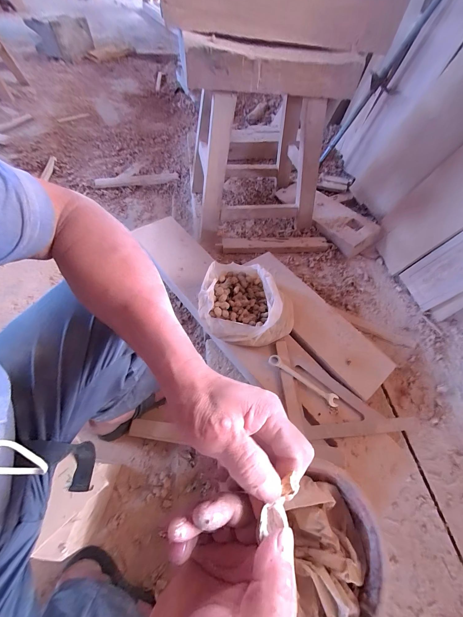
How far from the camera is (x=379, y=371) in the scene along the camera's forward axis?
0.576 m

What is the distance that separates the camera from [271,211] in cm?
95.0

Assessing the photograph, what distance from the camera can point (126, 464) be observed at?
605 mm

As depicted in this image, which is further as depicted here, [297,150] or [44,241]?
[297,150]

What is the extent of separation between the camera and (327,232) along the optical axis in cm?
95.3

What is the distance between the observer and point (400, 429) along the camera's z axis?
509 millimetres

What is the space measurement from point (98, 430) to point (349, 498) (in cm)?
57.1

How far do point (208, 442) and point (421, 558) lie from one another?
65.4cm

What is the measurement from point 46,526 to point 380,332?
0.917 meters

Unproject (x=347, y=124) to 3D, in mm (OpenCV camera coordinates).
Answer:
(588, -912, 1237)

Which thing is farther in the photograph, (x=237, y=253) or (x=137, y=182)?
(x=137, y=182)

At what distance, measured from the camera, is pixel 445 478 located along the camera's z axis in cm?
52.0

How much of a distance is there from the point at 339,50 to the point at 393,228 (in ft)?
1.807

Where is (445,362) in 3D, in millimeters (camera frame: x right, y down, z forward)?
(658, 167, 695)

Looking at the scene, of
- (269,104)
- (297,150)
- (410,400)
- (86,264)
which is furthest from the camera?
(269,104)

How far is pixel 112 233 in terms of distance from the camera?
0.883ft

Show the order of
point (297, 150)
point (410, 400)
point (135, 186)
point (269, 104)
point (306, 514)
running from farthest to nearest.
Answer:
point (269, 104)
point (135, 186)
point (297, 150)
point (410, 400)
point (306, 514)

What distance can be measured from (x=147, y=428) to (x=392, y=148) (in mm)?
1356

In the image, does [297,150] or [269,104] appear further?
[269,104]

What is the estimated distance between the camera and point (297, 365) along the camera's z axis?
22.96 inches

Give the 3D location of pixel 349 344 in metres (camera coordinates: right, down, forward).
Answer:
(0.318, 0.099, 0.623)

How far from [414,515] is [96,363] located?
0.720 meters

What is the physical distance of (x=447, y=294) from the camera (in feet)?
2.407
